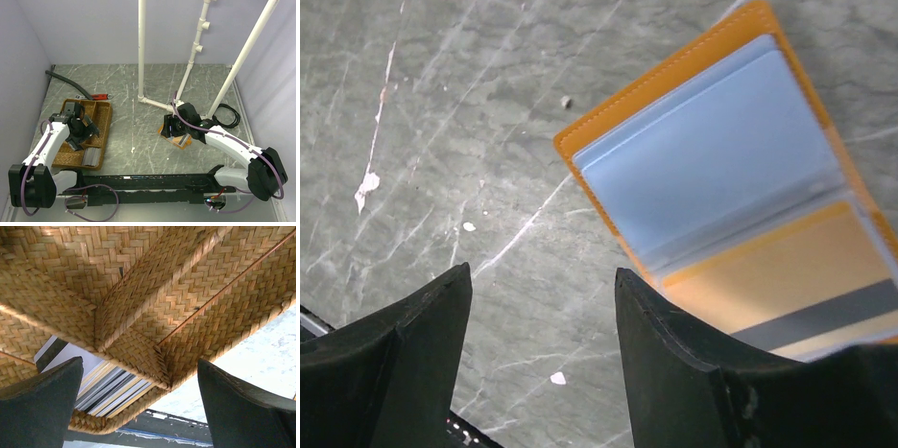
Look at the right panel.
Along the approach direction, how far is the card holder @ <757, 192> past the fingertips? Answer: 46 millimeters.
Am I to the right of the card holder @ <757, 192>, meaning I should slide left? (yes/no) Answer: No.
